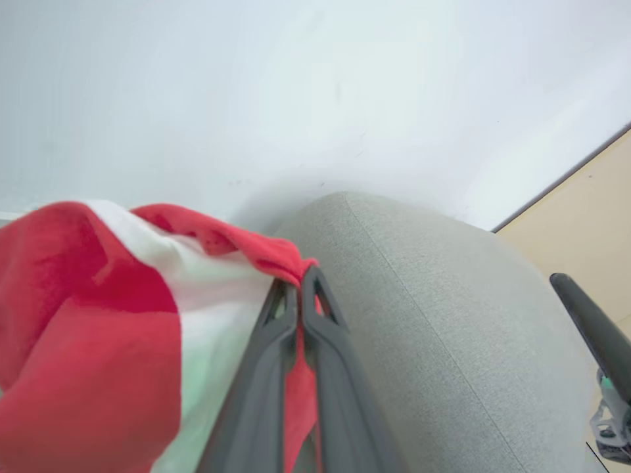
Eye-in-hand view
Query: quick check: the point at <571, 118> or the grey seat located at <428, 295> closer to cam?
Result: The grey seat located at <428, 295>
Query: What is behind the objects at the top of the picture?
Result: There is a plain, pale wall behind them.
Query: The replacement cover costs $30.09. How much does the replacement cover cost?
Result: $30.09
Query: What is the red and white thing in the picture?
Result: It is a piece of soft fabric.
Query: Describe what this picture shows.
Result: A gripper's dark jaws are closed on a piece of red and white cloth, next to a rounded grey padded object in front of a pale wall.
